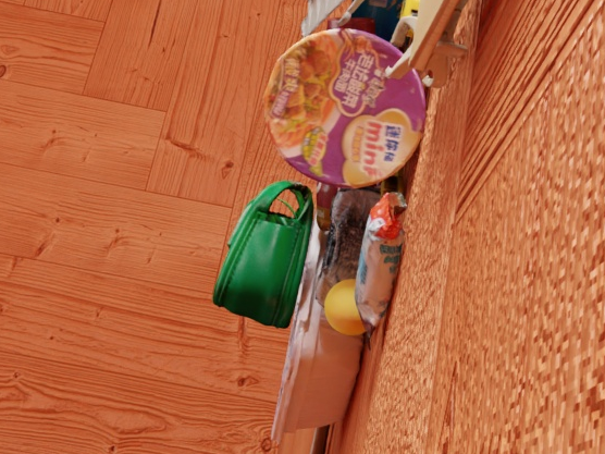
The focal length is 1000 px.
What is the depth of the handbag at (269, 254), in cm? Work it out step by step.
Opposite edges: (291, 181), (248, 318)
Real size ≈ 12.0 cm
Size in the image = √((291 − 248)² + (318 − 181)²) = 144 px
Depth = focal length × real size ÷ size in the image = 1000 × 12.0 ÷ 144 = 83.3 cm
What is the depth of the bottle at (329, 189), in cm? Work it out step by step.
Opposite edges: (362, 18), (319, 226)
Real size ≈ 17.5 cm
Size in the image = √((362 − 319)² + (226 − 18)²) = 212 px
Depth = focal length × real size ÷ size in the image = 1000 × 17.5 ÷ 212 = 82.5 cm
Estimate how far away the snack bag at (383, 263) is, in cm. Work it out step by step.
Opposite edges: (394, 191), (367, 335)
Real size ≈ 9.8 cm
Size in the image = √((394 − 367)² + (335 − 191)²) = 147 px
Depth = focal length × real size ÷ size in the image = 1000 × 9.8 ÷ 147 = 66.7 cm
